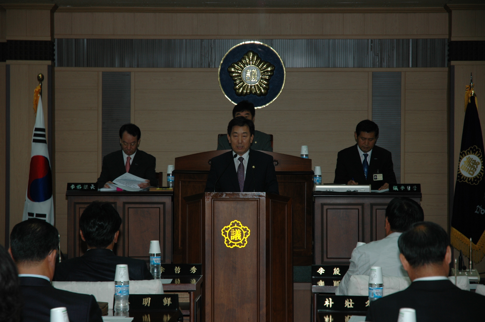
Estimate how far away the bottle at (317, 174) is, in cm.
1285.1
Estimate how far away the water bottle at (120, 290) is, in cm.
645.0
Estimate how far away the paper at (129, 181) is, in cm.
1230.0
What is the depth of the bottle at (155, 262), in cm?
812.0
